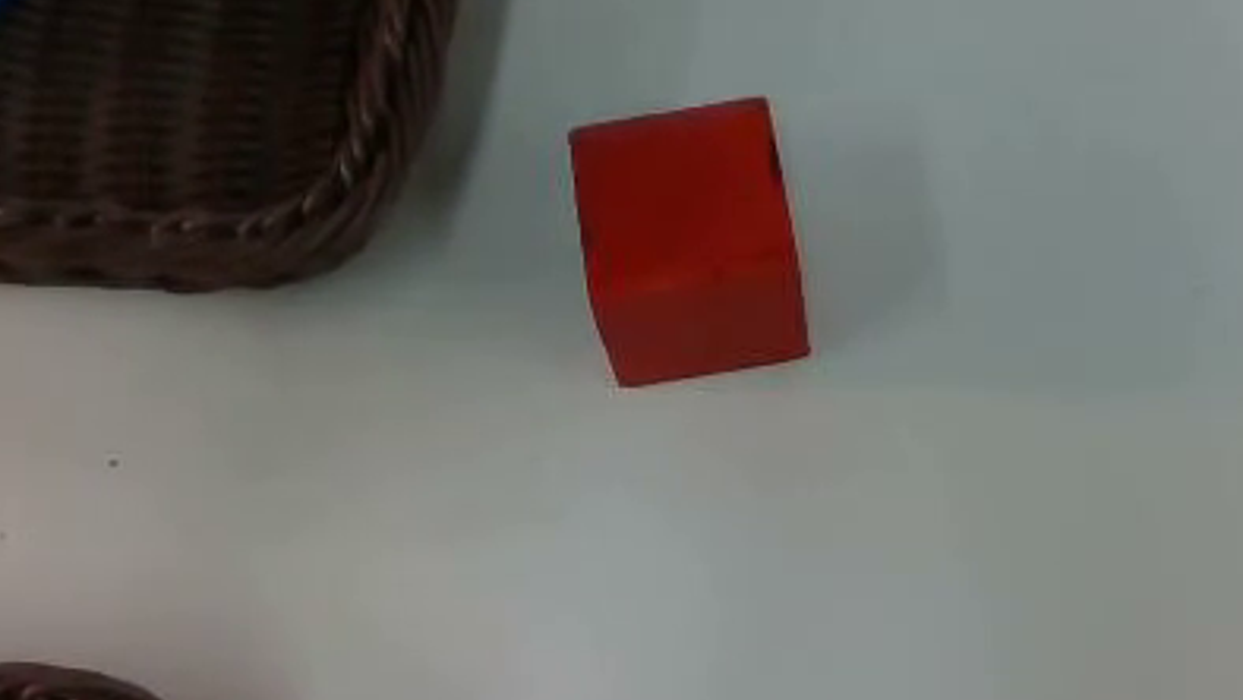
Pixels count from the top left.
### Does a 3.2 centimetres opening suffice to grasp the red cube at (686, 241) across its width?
no

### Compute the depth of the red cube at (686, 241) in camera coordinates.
44.6 centimetres

